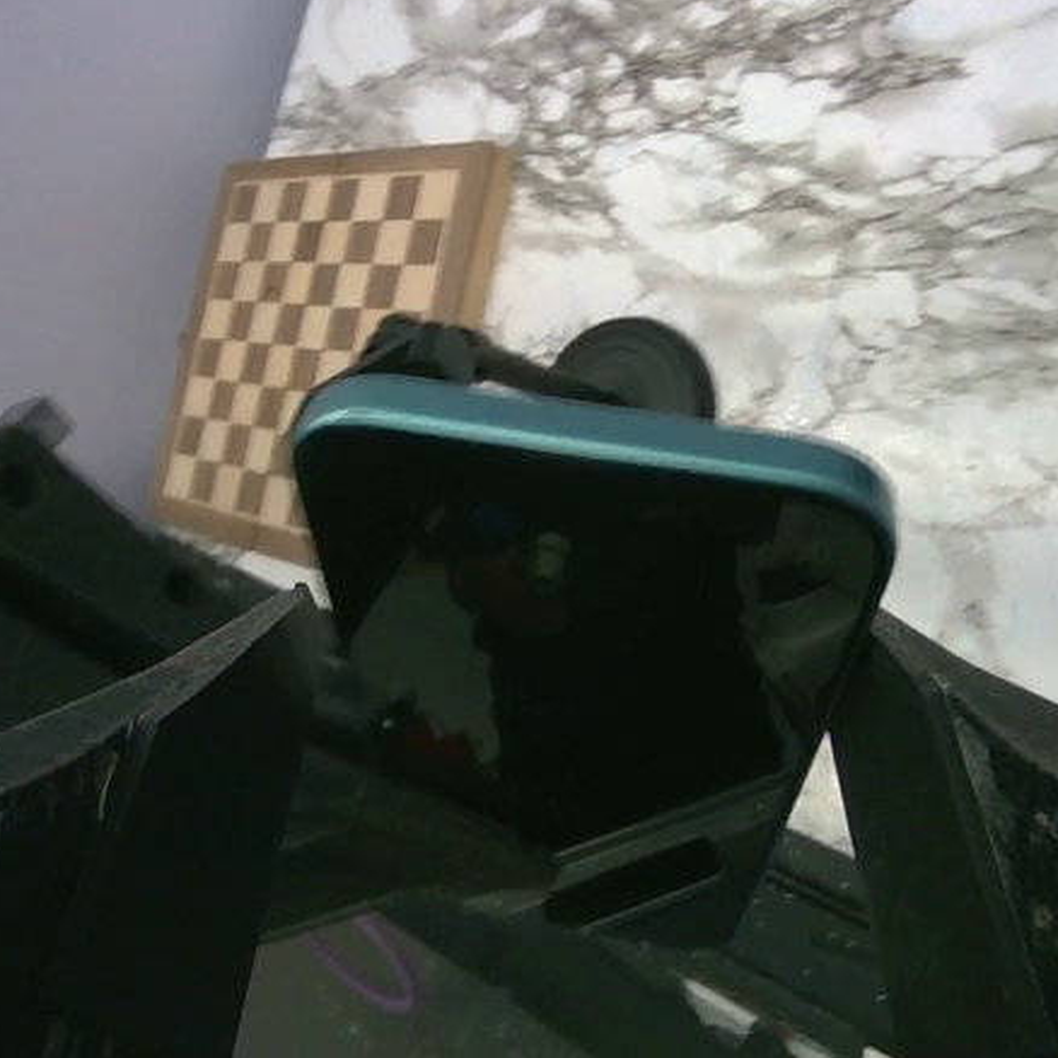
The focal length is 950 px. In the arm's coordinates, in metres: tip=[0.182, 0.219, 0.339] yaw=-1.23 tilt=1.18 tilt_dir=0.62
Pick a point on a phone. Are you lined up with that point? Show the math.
Phone: at (607, 609)
Going straight down, the gripper lands at: (566, 613)
Gap right in the picture ≈ 0.021 m
Gap up in the picture ≈ -0.002 m
Picture right, in the arm's axes = (cos(yaw), sin(yaw)) = (cos(-1.23), sin(-1.23)) = (0.334, -0.942)
Picture up, in the arm's axes = (-sin(yaw), cos(yaw)) = (0.942, 0.334)
Move = gap right × picture right + gap up × picture up = 0.021 × (0.334, -0.942) + (-0.002) × (0.942, 0.334) = (0.005, -0.020) m
Target = tip + move = (0.182, 0.219) + (0.005, -0.020) = (0.187, 0.199) m
Length of the move = √(0.005² + (-0.020)²) = 0.021 m
Lined up (within 0.02 m)? 0.021 ≥ 0.02, so no
